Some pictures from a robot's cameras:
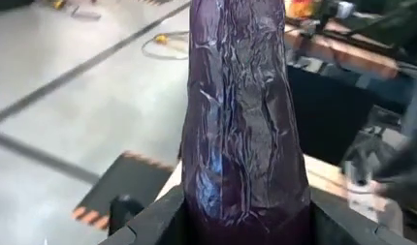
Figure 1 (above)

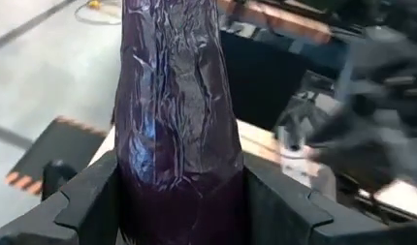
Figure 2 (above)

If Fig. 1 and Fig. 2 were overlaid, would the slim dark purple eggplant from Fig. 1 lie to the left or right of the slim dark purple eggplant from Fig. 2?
right
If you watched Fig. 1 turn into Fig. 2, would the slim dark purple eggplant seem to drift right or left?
left
